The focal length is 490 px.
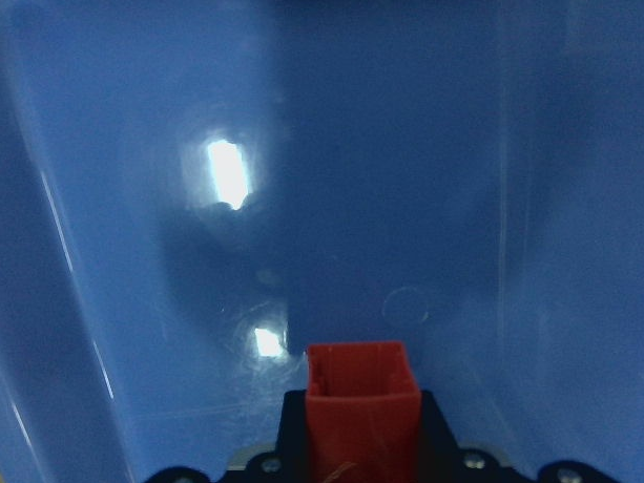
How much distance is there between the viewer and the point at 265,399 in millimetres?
178

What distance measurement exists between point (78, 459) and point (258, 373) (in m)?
0.066

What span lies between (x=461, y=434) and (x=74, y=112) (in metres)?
0.175

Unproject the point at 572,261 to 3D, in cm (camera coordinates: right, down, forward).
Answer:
(8.6, 0.7, 16.9)

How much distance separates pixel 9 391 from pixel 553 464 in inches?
5.73

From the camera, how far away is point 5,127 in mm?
137

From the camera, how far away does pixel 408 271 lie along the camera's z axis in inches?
6.52

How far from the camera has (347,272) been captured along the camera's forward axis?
16.4 cm

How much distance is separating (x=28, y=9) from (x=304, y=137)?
0.270ft

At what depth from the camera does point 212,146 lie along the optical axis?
0.148m

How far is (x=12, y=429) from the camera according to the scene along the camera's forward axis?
143mm

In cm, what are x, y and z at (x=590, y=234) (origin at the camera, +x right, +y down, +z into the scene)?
(9.1, -0.2, 16.6)

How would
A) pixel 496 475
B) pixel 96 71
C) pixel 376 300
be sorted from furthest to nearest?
pixel 376 300 > pixel 96 71 > pixel 496 475

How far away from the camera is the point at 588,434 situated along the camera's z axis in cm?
19.5

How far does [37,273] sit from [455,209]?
0.132m

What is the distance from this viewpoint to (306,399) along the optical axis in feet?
0.428

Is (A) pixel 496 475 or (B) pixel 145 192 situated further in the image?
(B) pixel 145 192

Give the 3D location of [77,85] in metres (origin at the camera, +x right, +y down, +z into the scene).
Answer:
(-0.070, -0.045, 0.139)

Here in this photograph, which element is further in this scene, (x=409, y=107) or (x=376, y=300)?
(x=376, y=300)

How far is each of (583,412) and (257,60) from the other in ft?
0.581

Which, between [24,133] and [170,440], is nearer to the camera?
[24,133]

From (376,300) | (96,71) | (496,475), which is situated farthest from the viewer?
(376,300)

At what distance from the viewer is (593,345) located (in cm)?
18.1
